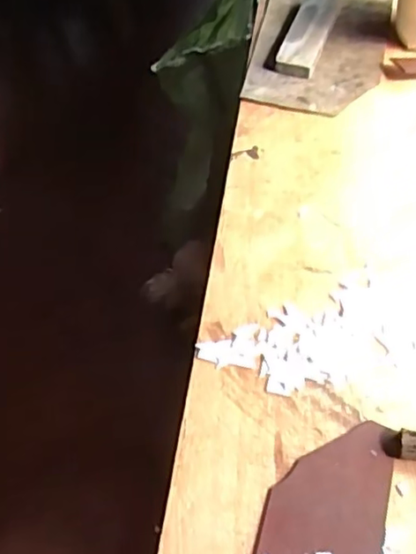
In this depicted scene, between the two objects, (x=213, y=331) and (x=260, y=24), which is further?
(x=260, y=24)

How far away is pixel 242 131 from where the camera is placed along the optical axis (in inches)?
30.40

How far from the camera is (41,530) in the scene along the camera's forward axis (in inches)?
53.76

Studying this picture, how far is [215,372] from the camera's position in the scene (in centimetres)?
60.4

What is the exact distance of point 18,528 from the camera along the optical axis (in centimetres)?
135.8

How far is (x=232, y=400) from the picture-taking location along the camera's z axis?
1.932 ft

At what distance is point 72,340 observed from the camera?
1.50 metres

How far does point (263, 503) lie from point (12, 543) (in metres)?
1.02

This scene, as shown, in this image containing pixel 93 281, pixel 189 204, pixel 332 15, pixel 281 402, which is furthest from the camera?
pixel 93 281

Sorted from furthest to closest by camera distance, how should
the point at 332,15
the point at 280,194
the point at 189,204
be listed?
the point at 189,204, the point at 332,15, the point at 280,194

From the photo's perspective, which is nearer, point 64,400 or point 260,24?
point 260,24

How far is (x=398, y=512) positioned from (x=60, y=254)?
1.31 meters

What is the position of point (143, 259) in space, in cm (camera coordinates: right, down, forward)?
(-15.9, -4.1, 154.0)

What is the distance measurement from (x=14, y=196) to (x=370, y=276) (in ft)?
4.58

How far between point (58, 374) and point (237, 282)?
91.7 cm

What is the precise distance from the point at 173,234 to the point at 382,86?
66.0 centimetres

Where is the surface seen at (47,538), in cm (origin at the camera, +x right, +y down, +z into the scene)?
(-35.3, 57.5, 136.1)

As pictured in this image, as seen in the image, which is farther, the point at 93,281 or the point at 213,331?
the point at 93,281

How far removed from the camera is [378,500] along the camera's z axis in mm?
520

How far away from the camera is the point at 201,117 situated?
111.9 cm

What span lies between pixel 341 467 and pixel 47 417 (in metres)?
1.03

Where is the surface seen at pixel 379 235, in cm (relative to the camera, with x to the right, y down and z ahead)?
(18.1, -4.3, 65.6)

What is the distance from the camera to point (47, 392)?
1450 mm
